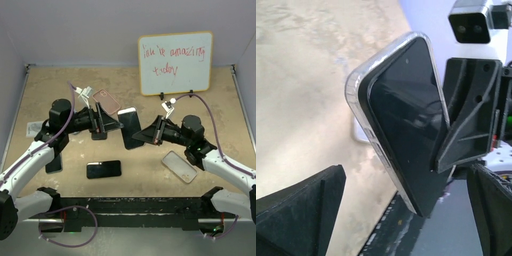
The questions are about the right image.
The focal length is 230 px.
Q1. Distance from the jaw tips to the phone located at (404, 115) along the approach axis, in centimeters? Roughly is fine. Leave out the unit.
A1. 3

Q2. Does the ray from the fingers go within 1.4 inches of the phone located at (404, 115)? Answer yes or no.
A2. Yes.

